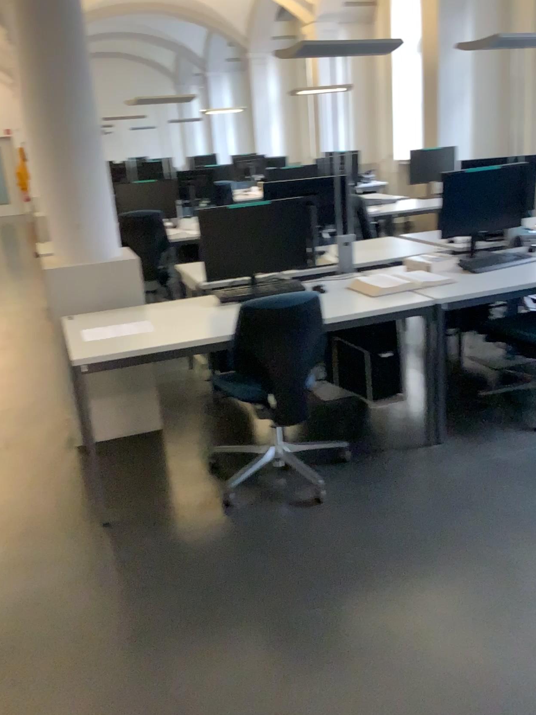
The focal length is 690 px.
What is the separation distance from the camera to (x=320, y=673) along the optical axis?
78.8 inches

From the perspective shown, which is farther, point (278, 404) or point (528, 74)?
point (528, 74)

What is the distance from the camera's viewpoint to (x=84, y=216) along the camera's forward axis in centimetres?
351

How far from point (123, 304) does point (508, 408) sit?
2.11 meters

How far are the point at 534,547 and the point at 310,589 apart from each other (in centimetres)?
83

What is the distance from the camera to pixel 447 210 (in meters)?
3.88

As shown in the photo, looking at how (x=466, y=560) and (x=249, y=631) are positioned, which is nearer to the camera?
(x=249, y=631)

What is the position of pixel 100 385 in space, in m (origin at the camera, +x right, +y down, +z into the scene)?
(-0.90, 0.15, 3.73)

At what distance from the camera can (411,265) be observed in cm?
381

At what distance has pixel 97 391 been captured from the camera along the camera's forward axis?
373 cm

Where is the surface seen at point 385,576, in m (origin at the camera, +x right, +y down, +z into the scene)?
(0.41, 0.76, 2.41)

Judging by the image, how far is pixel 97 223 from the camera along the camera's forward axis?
356 cm

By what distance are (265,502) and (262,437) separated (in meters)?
0.28

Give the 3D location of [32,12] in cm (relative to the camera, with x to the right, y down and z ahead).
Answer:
(-110, -161, 321)

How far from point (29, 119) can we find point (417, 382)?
7.48ft

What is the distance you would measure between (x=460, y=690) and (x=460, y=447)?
1552 millimetres

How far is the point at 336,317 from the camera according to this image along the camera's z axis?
3.07m

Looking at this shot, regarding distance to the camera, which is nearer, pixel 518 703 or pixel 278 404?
pixel 518 703

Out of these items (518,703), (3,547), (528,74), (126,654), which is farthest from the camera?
(528,74)

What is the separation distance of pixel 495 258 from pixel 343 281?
89cm

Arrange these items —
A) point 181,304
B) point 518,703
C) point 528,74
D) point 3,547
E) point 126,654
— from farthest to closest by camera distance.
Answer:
1. point 528,74
2. point 181,304
3. point 3,547
4. point 126,654
5. point 518,703

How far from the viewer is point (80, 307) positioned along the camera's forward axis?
349 cm

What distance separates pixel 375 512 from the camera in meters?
2.82
